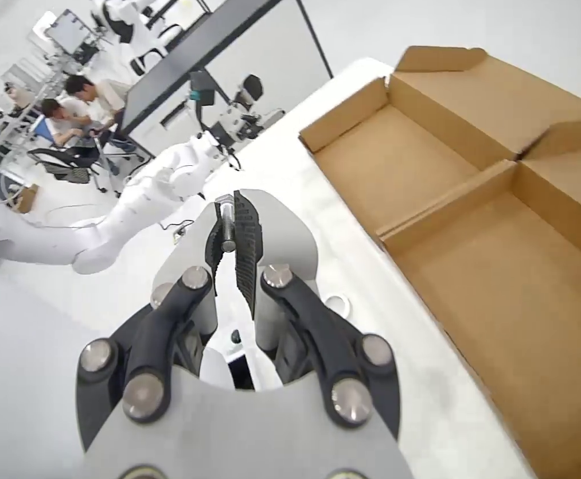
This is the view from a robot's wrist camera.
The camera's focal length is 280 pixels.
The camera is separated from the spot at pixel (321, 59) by 94.3 cm.
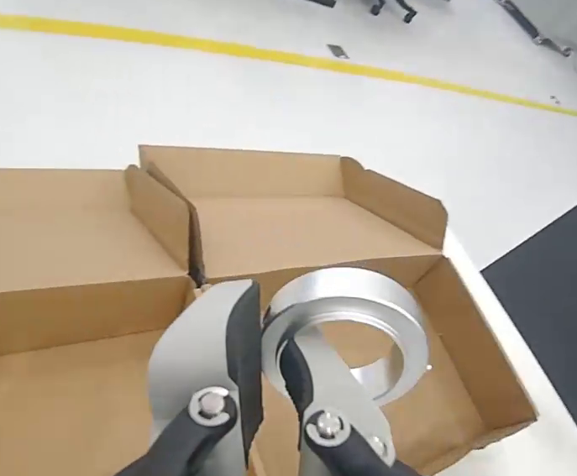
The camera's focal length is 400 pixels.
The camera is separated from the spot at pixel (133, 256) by 35.0 cm.
